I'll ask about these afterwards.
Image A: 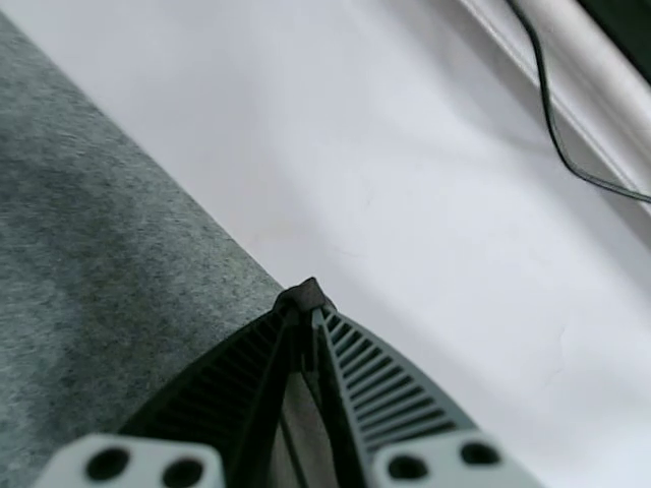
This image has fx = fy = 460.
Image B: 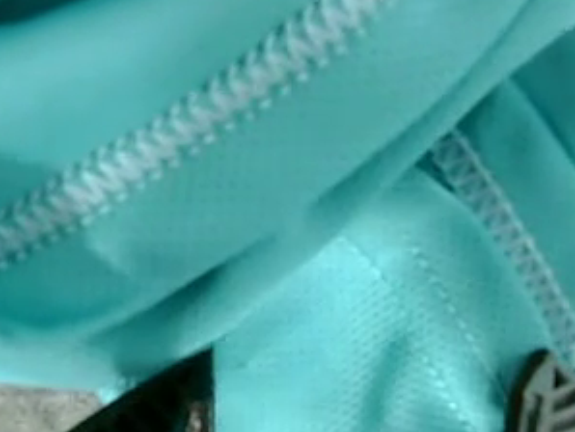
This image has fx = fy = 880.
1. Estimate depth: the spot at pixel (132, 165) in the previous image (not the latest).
The spot at pixel (132, 165) in the previous image (not the latest) sits about 31.6 cm away.
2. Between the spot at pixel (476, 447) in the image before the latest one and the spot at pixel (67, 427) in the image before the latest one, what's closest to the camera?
The spot at pixel (476, 447) in the image before the latest one is nearer the lens.
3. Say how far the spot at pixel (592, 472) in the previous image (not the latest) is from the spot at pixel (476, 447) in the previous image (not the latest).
Just about 35.7 cm.
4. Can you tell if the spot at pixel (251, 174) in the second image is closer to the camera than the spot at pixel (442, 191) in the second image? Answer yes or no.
Yes.
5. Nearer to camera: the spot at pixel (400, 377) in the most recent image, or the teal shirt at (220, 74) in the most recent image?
The nearer one is the teal shirt at (220, 74) in the most recent image.
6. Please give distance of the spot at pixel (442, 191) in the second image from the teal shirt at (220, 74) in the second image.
Around 4.0 cm, point to point.
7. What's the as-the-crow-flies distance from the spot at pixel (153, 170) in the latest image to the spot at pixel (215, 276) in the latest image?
About 1.7 cm, straight-line.
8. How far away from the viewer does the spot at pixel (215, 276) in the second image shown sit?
It's roughly 10.2 cm from the lens.
